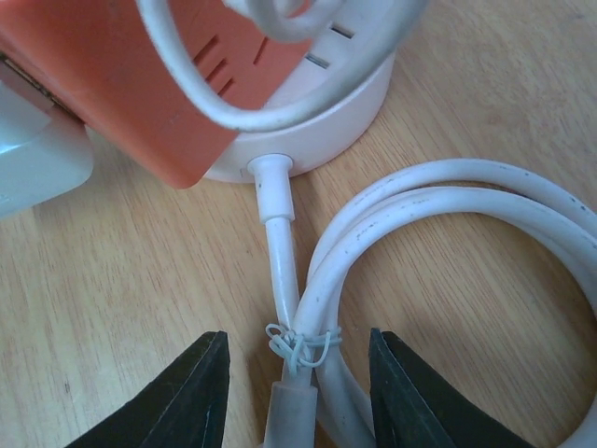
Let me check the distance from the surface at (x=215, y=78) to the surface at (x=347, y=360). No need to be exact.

About 8 centimetres.

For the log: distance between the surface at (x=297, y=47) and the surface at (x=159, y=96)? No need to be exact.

About 4 centimetres.

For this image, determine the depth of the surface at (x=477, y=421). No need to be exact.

About 5 centimetres.

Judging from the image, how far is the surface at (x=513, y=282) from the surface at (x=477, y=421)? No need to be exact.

About 7 centimetres.

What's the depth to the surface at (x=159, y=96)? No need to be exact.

About 7 centimetres.

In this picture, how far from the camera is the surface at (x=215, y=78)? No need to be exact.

About 8 centimetres.

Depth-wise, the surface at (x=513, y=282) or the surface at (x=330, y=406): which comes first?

The surface at (x=330, y=406).

